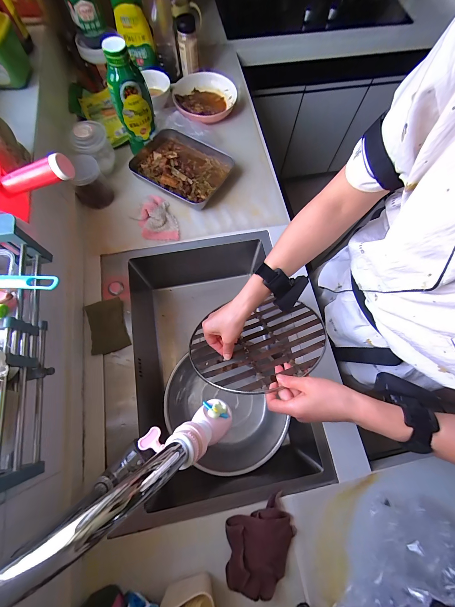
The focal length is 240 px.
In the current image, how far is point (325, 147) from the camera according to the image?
5.186ft

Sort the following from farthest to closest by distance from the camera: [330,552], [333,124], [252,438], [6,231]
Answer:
1. [333,124]
2. [252,438]
3. [330,552]
4. [6,231]

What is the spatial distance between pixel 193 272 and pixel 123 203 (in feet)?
0.921

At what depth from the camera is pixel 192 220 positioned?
0.658m

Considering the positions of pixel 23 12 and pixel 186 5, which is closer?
pixel 23 12

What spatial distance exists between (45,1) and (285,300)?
3.449 feet

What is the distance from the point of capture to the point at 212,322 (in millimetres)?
426

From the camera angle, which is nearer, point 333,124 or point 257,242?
point 257,242

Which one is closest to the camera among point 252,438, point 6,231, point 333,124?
point 6,231

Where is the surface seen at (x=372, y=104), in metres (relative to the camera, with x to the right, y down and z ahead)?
(0.814, -1.113, 1.354)

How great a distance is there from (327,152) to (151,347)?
1.698 metres

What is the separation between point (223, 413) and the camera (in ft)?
1.031

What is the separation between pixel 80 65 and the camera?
77.5 cm

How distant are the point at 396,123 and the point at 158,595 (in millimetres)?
749

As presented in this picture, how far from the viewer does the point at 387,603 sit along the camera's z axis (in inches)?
15.00

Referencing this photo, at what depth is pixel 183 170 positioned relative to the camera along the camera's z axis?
2.310 feet

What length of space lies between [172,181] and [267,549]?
0.843m

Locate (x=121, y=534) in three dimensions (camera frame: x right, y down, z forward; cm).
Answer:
(-19.8, 42.9, 44.9)

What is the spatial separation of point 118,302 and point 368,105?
5.636 feet

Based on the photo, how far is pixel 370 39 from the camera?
3.587 ft

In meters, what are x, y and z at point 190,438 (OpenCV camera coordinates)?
(-0.037, 0.135, 0.243)

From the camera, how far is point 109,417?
0.725m
